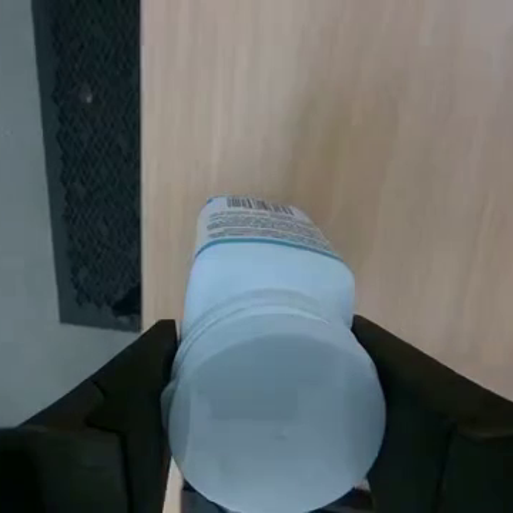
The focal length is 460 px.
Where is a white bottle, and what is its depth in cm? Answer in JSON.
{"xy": [274, 398], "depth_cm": 7.5}
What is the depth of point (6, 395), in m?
1.076
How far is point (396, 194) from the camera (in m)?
0.145
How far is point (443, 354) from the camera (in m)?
0.155
